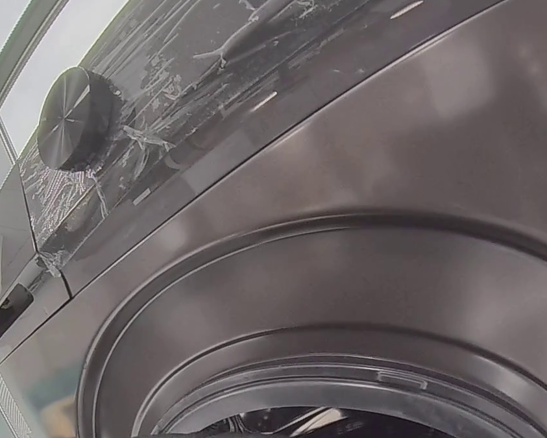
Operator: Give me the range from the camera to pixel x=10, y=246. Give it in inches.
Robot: 8.4 inches.
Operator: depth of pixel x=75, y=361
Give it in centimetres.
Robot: 20.8 centimetres.
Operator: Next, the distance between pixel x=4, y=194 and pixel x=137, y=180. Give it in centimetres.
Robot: 15.8 centimetres.
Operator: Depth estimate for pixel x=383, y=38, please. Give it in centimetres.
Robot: 12.9 centimetres.
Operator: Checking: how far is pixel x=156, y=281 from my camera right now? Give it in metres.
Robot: 0.177 metres.
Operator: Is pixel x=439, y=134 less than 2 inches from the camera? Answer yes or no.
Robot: No.
